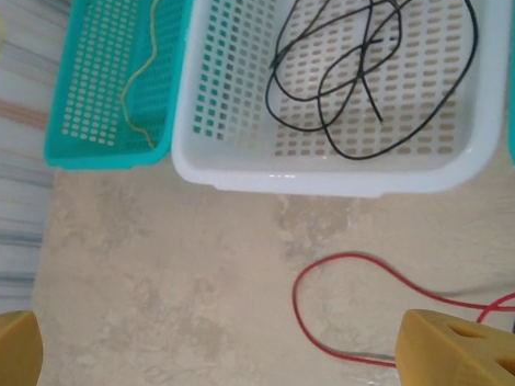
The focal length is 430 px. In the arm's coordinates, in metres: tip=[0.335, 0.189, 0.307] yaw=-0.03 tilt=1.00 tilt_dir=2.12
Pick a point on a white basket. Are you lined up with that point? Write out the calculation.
White basket: at (230, 146)
Going straight down, the gripper lands at: (488, 319)
Offset right in the image ≈ -0.189 m
Offset up in the image ≈ 0.164 m
Image right, in the arm's axes = (cos(yaw), sin(yaw)) = (cos(-0.03), sin(-0.03)) = (1.000, -0.030)
Image up, in the arm's axes = (-sin(yaw), cos(yaw)) = (0.030, 1.000)
Move = offset right · image right + offset up · image up = -0.189 · (1.000, -0.030) + 0.164 · (0.030, 1.000) = (-0.184, 0.170) m
Goal = tip + move = (0.335, 0.189) + (-0.184, 0.170) = (0.151, 0.359) m
Length of the move = √((-0.184)² + 0.170²) = 0.251 m
Lined up (within 0.02 m)? 0.251 ≥ 0.02, so no
